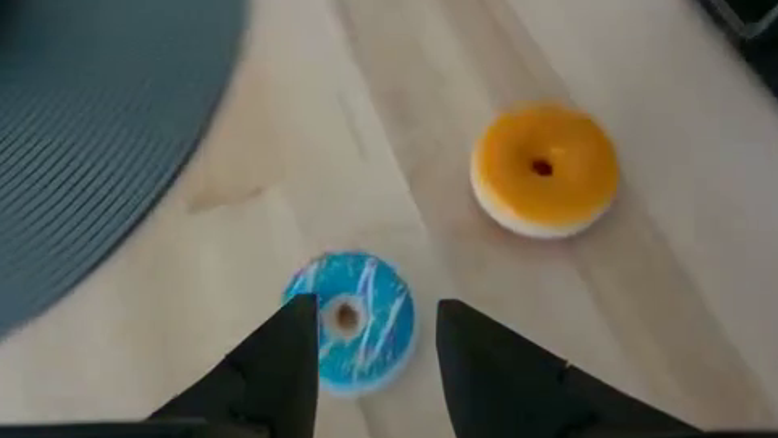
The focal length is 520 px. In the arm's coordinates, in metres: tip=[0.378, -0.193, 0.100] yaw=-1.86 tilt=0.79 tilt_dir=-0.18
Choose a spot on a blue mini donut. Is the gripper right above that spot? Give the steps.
Blue mini donut: pixel (349, 320)
Where the gripper would land: (392, 390)
Error right in the picture ≈ -0.015 m
Error up in the picture ≈ 0.024 m
Picture right, in the arm's axes = (cos(yaw), sin(yaw)) = (cos(-1.86), sin(-1.86)) = (-0.285, -0.958)
Picture up, in the arm's axes = (-sin(yaw), cos(yaw)) = (0.958, -0.285)
Move = error right · picture right + error up · picture up = -0.015 · (-0.285, -0.958) + 0.024 · (0.958, -0.285) = (0.027, 0.008) m
Goal = tip + move = (0.378, -0.193) + (0.027, 0.008) = (0.405, -0.185) m
Distance to move = √(0.027² + 0.008²) = 0.028 m
Lined up (within 0.02 m)? 0.028 ≥ 0.02, so no
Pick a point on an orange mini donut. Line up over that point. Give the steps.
Orange mini donut: pixel (546, 173)
Where the gripper would land: (392, 390)
Error right in the picture ≈ 0.065 m
Error up in the picture ≈ 0.080 m
Picture right, in the arm's axes = (cos(yaw), sin(yaw)) = (cos(-1.86), sin(-1.86)) = (-0.285, -0.958)
Picture up, in the arm's axes = (-sin(yaw), cos(yaw)) = (0.958, -0.285)
Move = error right · picture right + error up · picture up = 0.065 · (-0.285, -0.958) + 0.080 · (0.958, -0.285) = (0.058, -0.085) m
Goal = tip + move = (0.378, -0.193) + (0.058, -0.085) = (0.436, -0.278) m
Distance to move = √(0.058² + (-0.085)²) = 0.103 m
Lined up before moving (within 0.02 m)? 0.103 ≥ 0.02, so no
